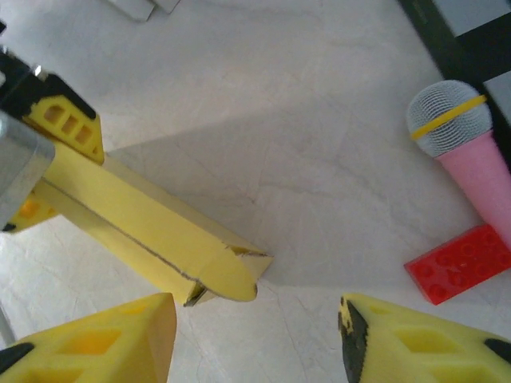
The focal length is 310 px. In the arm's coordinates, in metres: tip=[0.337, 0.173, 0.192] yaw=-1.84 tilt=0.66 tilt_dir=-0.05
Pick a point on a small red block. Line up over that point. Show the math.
Small red block: at (476, 255)
Spot straight below the gripper: (291, 271)
Offset right in the image: about 0.132 m
Offset up in the image: about 0.013 m
Image right, in the arm's axes = (cos(yaw), sin(yaw)) = (cos(-1.84), sin(-1.84)) = (-0.266, -0.964)
Image up, in the arm's axes = (-sin(yaw), cos(yaw)) = (0.964, -0.266)
Move = offset right * image right + offset up * image up = 0.132 * (-0.266, -0.964) + 0.013 * (0.964, -0.266) = (-0.023, -0.131) m
New position = tip + move = (0.337, 0.173) + (-0.023, -0.131) = (0.314, 0.042) m
Length of the move = sqrt((-0.023)^2 + (-0.131)^2) = 0.133 m
Lined up before moving (within 0.02 m)? 0.133 >= 0.02, so no
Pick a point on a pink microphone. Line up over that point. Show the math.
Pink microphone: at (448, 116)
Spot straight below the gripper: (291, 271)
Offset right in the image: about 0.112 m
Offset up in the image: about 0.106 m
Image right, in the arm's axes = (cos(yaw), sin(yaw)) = (cos(-1.84), sin(-1.84)) = (-0.266, -0.964)
Image up, in the arm's axes = (-sin(yaw), cos(yaw)) = (0.964, -0.266)
Move = offset right * image right + offset up * image up = 0.112 * (-0.266, -0.964) + 0.106 * (0.964, -0.266) = (0.072, -0.136) m
New position = tip + move = (0.337, 0.173) + (0.072, -0.136) = (0.409, 0.037) m
Length of the move = sqrt(0.072^2 + (-0.136)^2) = 0.154 m
Lined up before moving (within 0.02 m)? 0.154 >= 0.02, so no
